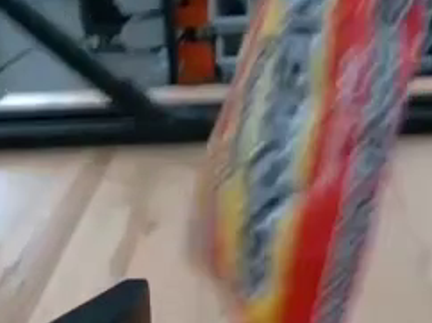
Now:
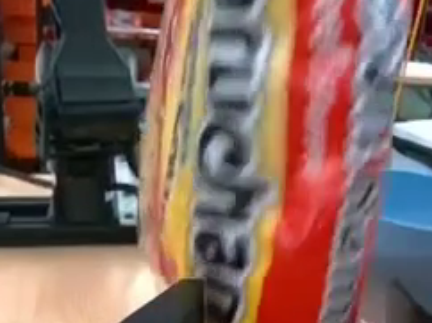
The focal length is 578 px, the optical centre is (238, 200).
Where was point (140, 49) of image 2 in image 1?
out of view
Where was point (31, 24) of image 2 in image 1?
out of view
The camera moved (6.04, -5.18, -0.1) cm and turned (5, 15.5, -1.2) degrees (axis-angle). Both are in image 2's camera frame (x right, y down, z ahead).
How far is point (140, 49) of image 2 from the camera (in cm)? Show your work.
In image 1: out of view, so can't triangulate
Depth by eye ≈ 209.0 cm
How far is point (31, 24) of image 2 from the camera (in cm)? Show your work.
In image 1: out of view, so can't triangulate
Depth by eye ≈ 238.4 cm
